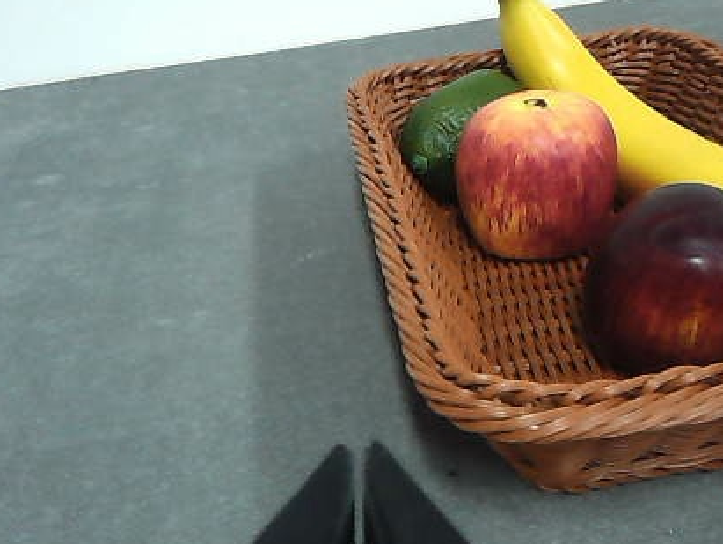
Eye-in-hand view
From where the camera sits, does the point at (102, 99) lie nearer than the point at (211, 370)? no
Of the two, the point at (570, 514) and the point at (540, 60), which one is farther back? the point at (540, 60)
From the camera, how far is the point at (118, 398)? 0.328 meters
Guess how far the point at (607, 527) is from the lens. 0.250 meters
